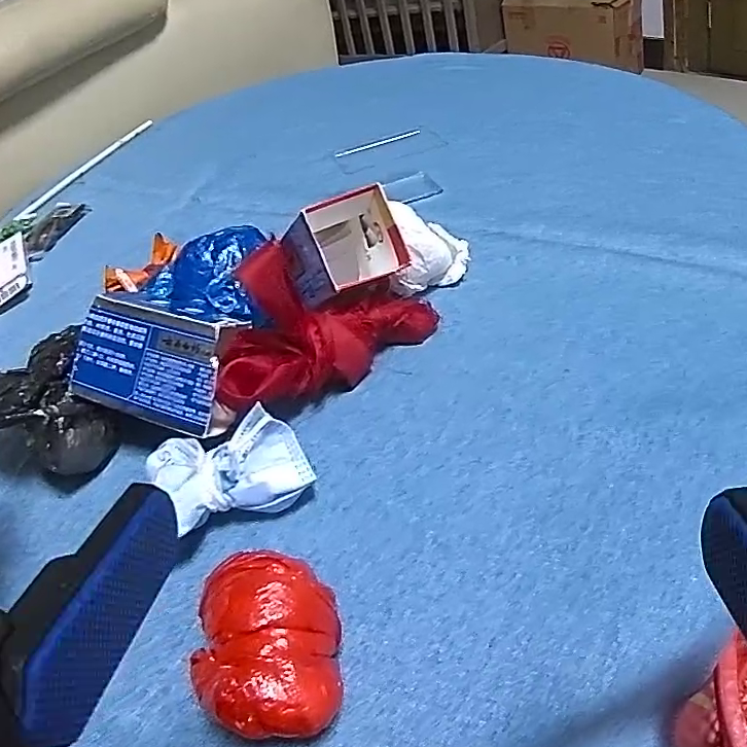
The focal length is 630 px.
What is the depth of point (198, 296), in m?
0.315
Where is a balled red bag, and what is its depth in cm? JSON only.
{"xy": [271, 643], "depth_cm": 17.8}
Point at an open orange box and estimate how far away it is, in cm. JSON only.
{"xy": [348, 247], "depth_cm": 30.7}
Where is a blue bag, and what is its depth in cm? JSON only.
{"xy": [209, 273], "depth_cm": 31.9}
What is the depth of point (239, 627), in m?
0.182
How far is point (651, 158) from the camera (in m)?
0.468
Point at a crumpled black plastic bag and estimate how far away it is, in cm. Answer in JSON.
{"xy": [44, 401], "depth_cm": 27.4}
